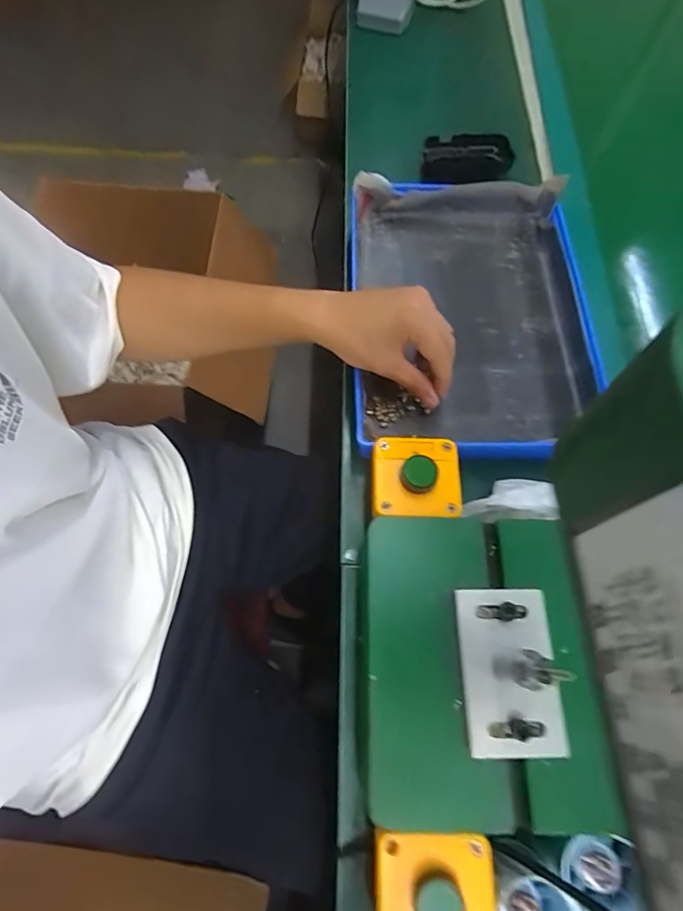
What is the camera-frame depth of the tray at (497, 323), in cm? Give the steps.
Opposite edges: (476, 183), (476, 459)
Real size across the view ≈ 28.1 cm
Size in the image = 459 - 183 = 276 px
Focal length ≈ 470 px
Distance from the camera = focal length · real size / size in the image = 470 · 28.1 / 276 = 47.9 cm
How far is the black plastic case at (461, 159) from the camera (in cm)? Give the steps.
Opposite edges: (421, 158), (515, 158)
Real size across the view ≈ 11.8 cm
Size in the image = 515 - 421 = 94 px
Distance from the camera = focal length · real size / size in the image = 470 · 11.8 / 94 = 59.0 cm
